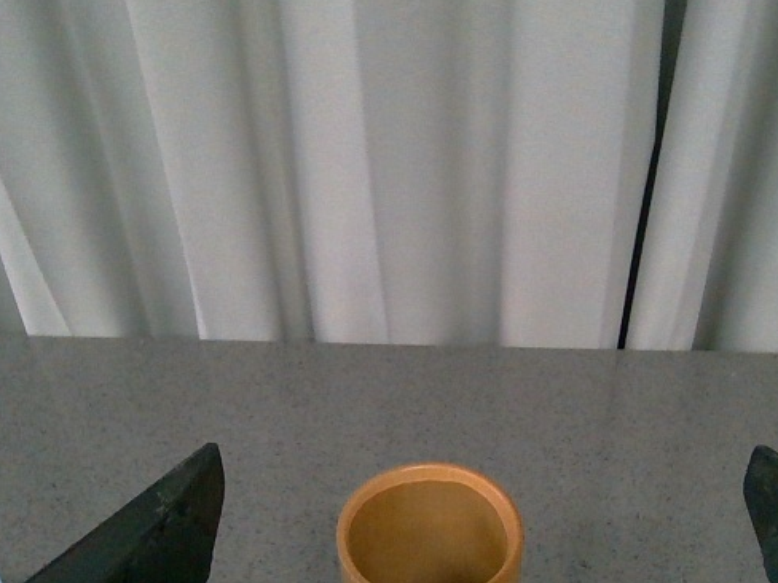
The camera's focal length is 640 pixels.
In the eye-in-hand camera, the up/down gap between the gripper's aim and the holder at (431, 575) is 21.9 centimetres down.
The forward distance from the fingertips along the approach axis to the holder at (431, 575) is 15.0 centimetres.
